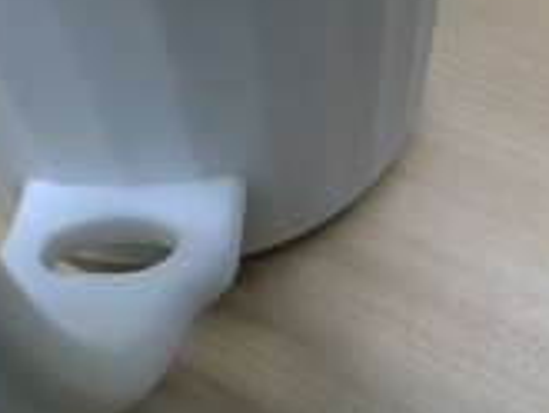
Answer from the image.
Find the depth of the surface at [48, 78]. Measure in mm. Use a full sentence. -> The image puts the surface at [48, 78] at a depth of 76mm.
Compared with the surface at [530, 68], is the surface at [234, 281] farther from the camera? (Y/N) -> N
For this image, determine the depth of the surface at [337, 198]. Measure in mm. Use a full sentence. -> The camera is separated from the surface at [337, 198] by 104mm.
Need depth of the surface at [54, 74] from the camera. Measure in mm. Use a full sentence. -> Looking through the camera, the surface at [54, 74] is about 75mm away.
